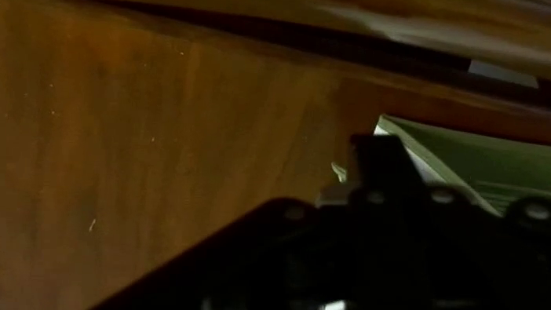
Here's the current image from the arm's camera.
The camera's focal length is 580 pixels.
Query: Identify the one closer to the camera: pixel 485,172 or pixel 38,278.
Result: pixel 485,172
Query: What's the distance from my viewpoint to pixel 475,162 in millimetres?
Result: 367
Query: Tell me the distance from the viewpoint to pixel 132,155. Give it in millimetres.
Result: 403
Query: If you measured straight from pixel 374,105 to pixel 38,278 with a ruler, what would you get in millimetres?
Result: 329
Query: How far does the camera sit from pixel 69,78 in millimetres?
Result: 363
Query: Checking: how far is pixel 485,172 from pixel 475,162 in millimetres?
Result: 10
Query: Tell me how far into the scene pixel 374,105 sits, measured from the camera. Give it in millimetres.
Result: 364
